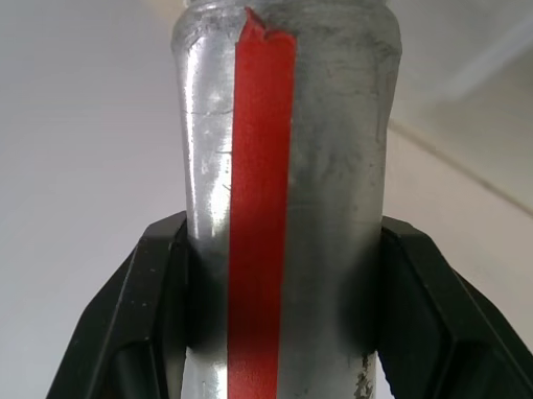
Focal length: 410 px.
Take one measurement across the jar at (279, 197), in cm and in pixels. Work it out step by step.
Real size ≈ 3.7 cm
Edge pixels: (187, 197), (383, 197)
Size in the image = 383 - 187 = 196 px
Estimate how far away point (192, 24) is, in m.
0.07
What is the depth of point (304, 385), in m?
0.08
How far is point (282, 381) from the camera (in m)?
0.08
